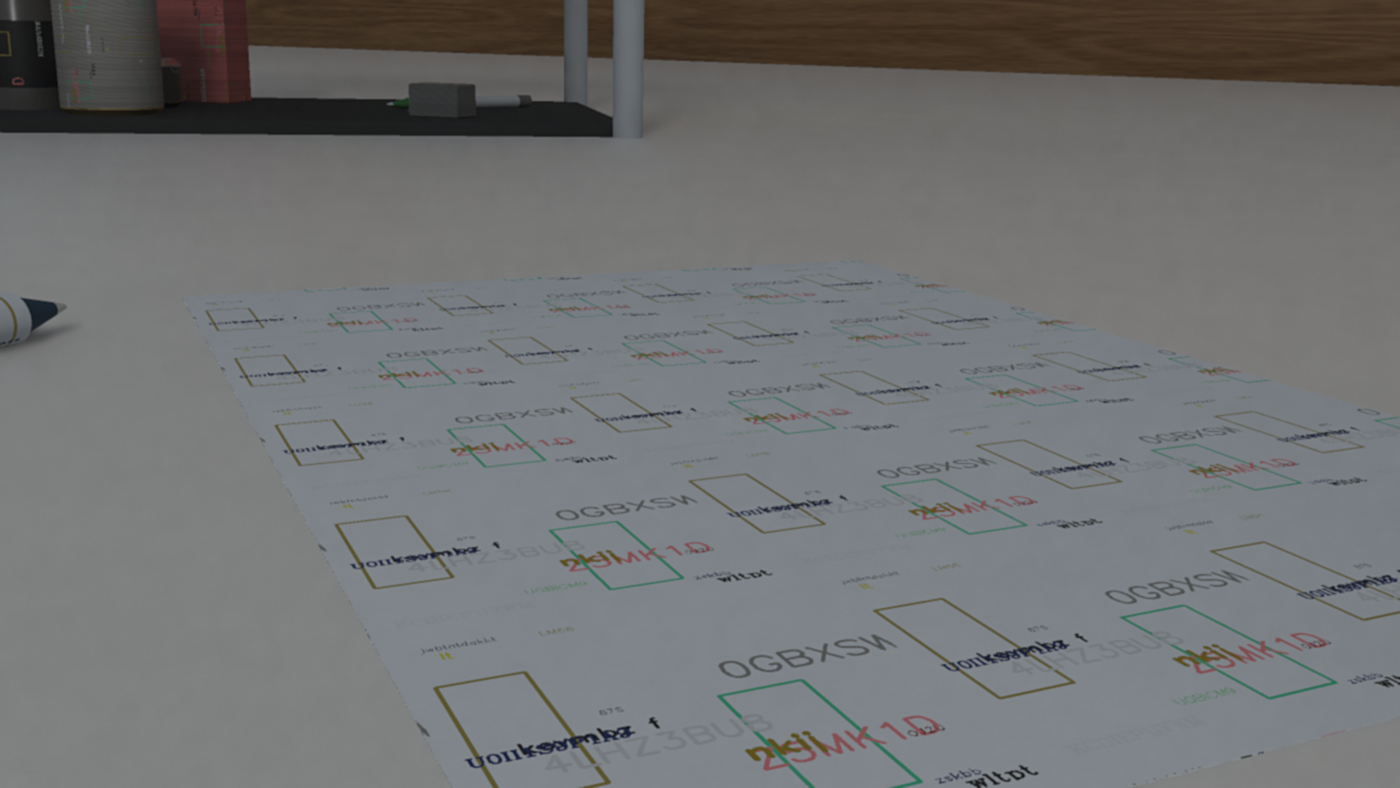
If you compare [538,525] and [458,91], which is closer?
[538,525]

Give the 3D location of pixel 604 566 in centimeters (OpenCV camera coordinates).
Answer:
(-1.3, 2.4, 19.1)

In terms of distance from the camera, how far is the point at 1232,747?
0.146 metres

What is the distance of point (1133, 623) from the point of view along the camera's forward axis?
176mm

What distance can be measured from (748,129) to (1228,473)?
0.874 metres

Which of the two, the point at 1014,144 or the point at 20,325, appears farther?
the point at 1014,144

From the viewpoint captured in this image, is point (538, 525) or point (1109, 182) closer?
point (538, 525)

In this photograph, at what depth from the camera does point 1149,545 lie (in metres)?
0.204

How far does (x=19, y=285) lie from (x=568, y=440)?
0.706ft

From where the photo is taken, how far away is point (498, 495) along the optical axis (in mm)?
219

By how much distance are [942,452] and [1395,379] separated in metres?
0.130

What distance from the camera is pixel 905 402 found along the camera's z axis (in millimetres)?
281

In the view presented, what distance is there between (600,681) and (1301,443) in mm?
160

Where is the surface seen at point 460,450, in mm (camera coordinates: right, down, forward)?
(-42, 10, 242)

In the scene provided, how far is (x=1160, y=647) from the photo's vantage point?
0.556 feet

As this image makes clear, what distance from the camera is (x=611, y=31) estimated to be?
3809mm

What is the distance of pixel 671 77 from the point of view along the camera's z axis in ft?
7.565

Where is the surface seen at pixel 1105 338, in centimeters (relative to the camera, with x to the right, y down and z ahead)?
(10.1, -1.4, 34.6)

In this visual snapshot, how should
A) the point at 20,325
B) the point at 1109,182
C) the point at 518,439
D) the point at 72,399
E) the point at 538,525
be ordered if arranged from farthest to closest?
1. the point at 1109,182
2. the point at 20,325
3. the point at 72,399
4. the point at 518,439
5. the point at 538,525

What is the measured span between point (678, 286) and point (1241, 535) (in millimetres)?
220

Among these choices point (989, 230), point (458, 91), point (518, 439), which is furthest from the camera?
point (458, 91)

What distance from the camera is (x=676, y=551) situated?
19.7cm
